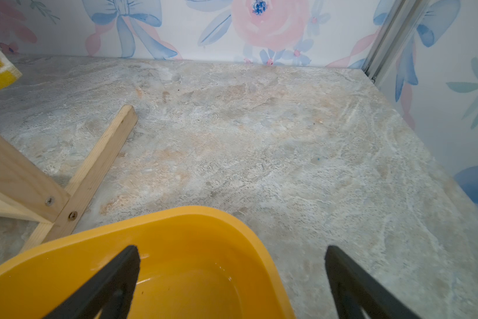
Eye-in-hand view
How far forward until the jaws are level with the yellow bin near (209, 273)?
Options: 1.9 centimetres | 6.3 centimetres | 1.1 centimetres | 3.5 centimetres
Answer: 3.5 centimetres
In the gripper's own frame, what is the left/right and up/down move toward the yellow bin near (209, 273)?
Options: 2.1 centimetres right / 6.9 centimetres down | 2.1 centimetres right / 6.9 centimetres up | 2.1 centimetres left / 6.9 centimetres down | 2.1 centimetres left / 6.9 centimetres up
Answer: 2.1 centimetres left / 6.9 centimetres down
